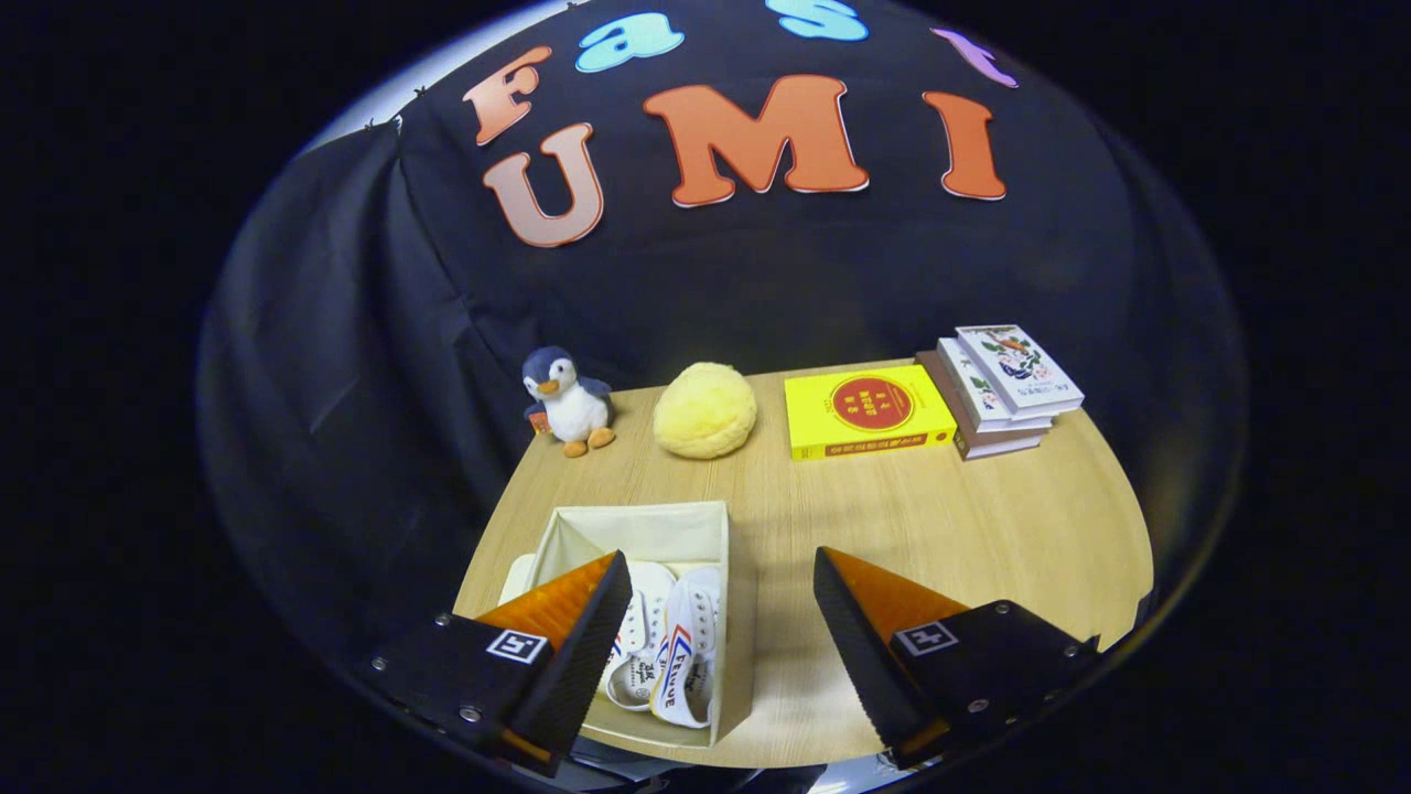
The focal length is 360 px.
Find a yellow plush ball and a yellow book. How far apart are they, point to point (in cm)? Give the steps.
Yellow plush ball: pixel (706, 410), depth: about 52.6 cm
Yellow book: pixel (868, 410), depth: about 53.7 cm
Offset across the image: about 25.4 cm
Depth offset = 53.7 - 52.6 = 1.1 cm
Distance = sqrt(offset across the image^2 + depth offset^2) = sqrt(25.4^2 + 1.1^2) = 25.4 cm
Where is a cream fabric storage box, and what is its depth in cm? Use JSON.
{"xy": [661, 532], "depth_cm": 35.2}
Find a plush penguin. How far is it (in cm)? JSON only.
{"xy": [566, 400], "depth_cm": 60.4}
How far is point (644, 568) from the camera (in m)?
0.390
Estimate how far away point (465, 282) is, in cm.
76.0
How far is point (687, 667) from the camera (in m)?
0.261
